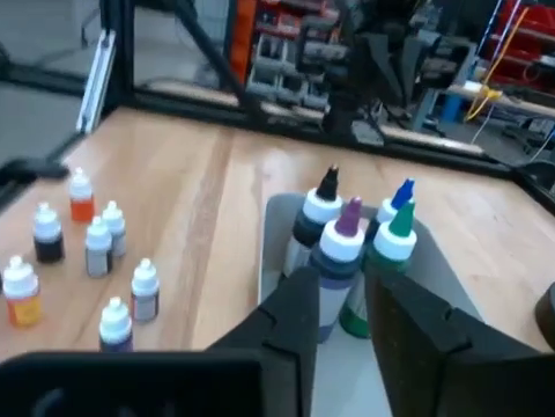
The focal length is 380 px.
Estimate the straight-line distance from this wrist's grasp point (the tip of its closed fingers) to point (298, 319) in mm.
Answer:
41

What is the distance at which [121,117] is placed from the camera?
1.878 ft

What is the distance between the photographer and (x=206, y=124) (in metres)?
0.616

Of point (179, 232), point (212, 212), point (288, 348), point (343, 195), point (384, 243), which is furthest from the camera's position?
point (343, 195)

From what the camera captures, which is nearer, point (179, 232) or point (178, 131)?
point (179, 232)

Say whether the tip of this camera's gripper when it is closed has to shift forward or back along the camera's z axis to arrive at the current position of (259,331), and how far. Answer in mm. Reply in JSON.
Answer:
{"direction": "back", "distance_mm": 42}

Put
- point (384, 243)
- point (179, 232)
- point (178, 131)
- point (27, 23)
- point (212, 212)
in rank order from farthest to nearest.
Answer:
point (27, 23) → point (178, 131) → point (212, 212) → point (179, 232) → point (384, 243)

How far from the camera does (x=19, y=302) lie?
0.246 m

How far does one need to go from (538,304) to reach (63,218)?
18.58 inches

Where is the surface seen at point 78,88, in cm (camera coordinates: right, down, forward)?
(-30.3, -18.2, 59.4)

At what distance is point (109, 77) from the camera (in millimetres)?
555

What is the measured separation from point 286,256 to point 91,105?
1.257 ft

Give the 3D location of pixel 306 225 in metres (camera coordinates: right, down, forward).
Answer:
(0.022, 0.012, 0.273)

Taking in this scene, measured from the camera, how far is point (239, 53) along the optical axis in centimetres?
227.1

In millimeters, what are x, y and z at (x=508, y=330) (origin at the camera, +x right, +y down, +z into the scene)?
(216, 114, 333)

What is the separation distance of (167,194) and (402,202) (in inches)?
10.25

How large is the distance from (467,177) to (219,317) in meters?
0.547

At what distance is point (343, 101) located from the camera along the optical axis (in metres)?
0.626

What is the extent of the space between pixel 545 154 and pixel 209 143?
11.418 ft

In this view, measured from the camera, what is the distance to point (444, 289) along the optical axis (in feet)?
0.860

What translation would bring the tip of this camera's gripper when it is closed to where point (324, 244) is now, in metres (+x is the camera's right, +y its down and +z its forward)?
(0.012, 0.005, 0.134)

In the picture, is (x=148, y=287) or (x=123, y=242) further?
(x=123, y=242)

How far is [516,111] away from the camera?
215.5cm

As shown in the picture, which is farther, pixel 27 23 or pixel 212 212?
pixel 27 23

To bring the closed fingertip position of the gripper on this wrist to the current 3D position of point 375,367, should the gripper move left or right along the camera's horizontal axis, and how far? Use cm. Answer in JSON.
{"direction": "right", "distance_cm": 5.4}

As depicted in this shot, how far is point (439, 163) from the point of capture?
2.189 feet

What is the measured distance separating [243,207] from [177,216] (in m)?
0.073
